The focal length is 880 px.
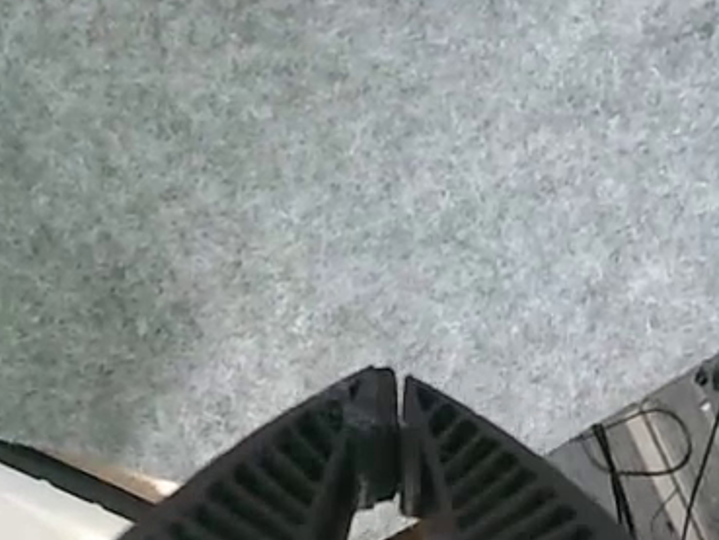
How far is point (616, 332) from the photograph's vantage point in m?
0.273

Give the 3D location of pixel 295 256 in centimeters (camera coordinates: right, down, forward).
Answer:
(-1.8, -0.4, 25.3)

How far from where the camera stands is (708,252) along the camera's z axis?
0.270 metres

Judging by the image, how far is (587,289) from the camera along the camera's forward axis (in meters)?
0.268

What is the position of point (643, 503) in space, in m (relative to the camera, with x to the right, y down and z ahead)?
(0.360, 0.296, 1.104)

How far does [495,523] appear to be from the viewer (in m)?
0.098

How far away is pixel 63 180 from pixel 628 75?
0.527ft

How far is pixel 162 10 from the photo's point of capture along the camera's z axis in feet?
0.762

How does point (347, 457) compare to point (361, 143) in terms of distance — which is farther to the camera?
point (361, 143)

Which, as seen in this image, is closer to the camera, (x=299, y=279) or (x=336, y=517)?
(x=336, y=517)

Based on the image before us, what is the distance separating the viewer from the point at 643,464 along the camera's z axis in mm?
1092

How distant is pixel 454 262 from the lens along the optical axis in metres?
0.260

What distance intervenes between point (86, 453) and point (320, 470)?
6.52 inches

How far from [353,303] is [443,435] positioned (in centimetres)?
14.3

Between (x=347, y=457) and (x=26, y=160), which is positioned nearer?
(x=347, y=457)

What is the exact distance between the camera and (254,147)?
24.4 cm

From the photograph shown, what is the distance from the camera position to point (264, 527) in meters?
0.100

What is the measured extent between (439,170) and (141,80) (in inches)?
3.32

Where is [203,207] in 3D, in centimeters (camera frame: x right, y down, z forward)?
(-4.3, -1.7, 24.6)

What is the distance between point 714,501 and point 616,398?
95.2cm

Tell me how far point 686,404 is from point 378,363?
919 millimetres
